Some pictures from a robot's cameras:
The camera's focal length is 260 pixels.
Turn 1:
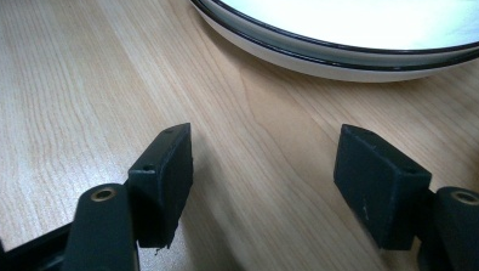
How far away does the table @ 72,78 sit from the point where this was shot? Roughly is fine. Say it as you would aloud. one hundred thirty-two millimetres
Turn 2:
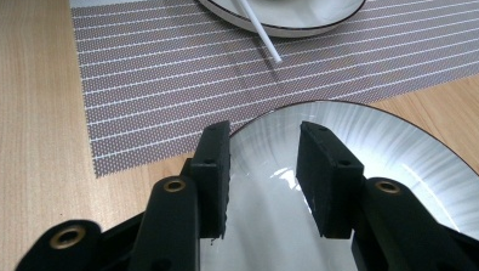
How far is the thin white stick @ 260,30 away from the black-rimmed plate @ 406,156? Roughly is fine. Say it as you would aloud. one hundred twenty-six millimetres
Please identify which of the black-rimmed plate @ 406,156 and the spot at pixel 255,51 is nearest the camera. the black-rimmed plate @ 406,156
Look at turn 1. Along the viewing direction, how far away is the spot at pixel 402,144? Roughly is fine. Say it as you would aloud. one hundred fourteen millimetres
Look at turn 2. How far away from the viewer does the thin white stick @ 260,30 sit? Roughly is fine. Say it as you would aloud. one hundred eighty-four millimetres
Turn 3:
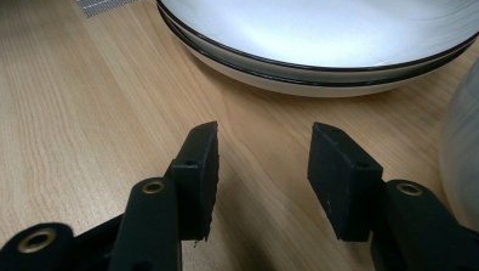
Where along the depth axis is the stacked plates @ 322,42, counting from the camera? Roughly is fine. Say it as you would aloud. one hundred fifty-two millimetres
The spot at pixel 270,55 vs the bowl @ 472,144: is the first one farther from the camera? yep
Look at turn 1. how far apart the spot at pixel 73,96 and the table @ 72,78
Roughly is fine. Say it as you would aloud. twelve millimetres
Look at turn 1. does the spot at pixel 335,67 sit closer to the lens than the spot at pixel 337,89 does yep
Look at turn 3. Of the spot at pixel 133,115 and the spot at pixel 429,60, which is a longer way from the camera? the spot at pixel 133,115
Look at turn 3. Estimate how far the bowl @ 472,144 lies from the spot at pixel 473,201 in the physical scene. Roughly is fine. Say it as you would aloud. fifteen millimetres
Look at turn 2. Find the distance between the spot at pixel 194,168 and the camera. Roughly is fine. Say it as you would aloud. seventy-four millimetres
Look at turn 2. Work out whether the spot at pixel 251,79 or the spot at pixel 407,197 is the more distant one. the spot at pixel 251,79
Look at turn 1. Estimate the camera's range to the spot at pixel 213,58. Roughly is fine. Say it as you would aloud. one hundred thirty-eight millimetres
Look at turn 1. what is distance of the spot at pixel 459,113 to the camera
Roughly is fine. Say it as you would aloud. one hundred twenty-two millimetres
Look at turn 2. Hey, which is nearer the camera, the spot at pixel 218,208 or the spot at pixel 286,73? the spot at pixel 218,208
